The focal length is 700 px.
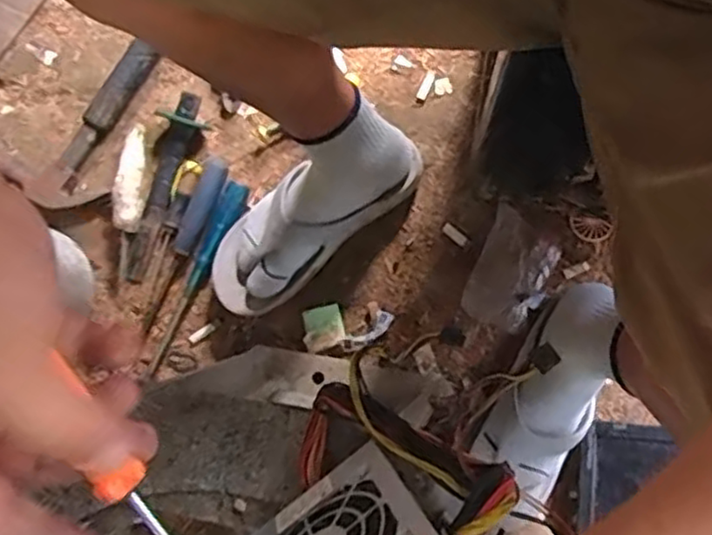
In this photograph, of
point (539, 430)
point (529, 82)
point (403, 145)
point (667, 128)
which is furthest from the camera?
point (403, 145)

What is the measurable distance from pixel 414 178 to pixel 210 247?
0.249 meters

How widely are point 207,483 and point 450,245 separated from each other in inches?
17.13

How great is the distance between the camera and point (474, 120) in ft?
2.677

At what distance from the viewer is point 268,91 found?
0.547 metres

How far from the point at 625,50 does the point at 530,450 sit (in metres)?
0.424

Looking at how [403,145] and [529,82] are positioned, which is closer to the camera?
[529,82]

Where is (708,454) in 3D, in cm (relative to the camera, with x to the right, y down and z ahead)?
(12.8, 6.8, 24.9)

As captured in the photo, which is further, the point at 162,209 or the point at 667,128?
the point at 162,209

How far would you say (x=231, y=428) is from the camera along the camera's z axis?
447 mm

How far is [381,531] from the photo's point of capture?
1.061 feet

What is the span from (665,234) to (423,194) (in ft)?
1.505

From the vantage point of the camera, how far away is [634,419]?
2.443ft

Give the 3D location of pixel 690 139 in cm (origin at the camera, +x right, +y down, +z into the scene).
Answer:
(18.4, -7.0, 36.6)

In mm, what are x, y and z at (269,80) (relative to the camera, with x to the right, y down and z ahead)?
(-66, -145, 539)

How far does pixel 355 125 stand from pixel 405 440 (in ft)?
1.146

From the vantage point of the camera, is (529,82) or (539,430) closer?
(529,82)

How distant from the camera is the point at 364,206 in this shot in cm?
76.8

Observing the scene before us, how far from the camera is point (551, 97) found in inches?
22.99

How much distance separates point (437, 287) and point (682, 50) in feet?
1.497

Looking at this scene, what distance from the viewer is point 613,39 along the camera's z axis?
15.73 inches

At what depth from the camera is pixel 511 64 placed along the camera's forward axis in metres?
0.536

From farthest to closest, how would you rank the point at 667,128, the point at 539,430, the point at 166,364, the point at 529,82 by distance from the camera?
the point at 166,364, the point at 539,430, the point at 529,82, the point at 667,128
